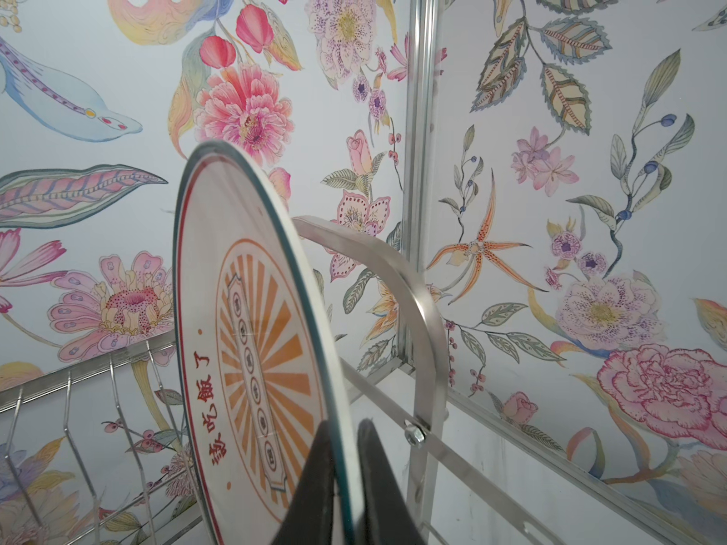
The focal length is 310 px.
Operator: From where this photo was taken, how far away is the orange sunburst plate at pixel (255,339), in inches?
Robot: Maybe 6.2 inches.
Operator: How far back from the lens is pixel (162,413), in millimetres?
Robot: 409 millimetres.
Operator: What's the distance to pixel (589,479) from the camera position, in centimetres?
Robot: About 53.1 centimetres.
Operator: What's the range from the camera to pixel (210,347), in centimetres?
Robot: That's 19.4 centimetres.
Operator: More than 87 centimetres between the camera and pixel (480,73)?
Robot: No.
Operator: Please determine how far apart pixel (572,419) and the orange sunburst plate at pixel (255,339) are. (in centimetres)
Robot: About 58.6 centimetres apart.
